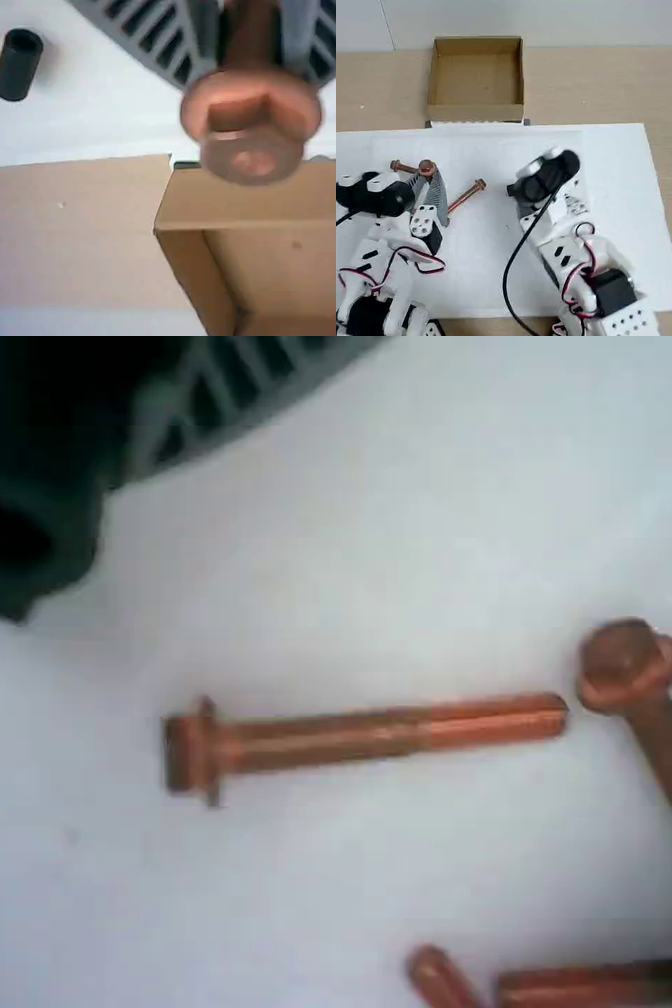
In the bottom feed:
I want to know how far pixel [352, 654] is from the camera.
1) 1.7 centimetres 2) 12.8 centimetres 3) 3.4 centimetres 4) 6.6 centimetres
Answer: 2) 12.8 centimetres
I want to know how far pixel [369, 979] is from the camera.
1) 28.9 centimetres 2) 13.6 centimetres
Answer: 2) 13.6 centimetres
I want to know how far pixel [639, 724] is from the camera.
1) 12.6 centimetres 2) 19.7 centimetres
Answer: 1) 12.6 centimetres
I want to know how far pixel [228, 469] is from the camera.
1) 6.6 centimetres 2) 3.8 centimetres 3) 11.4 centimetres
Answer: 3) 11.4 centimetres
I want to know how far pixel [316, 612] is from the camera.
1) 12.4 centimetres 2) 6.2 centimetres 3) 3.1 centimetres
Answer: 1) 12.4 centimetres
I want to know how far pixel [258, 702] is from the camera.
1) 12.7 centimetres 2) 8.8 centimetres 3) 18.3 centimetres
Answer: 1) 12.7 centimetres
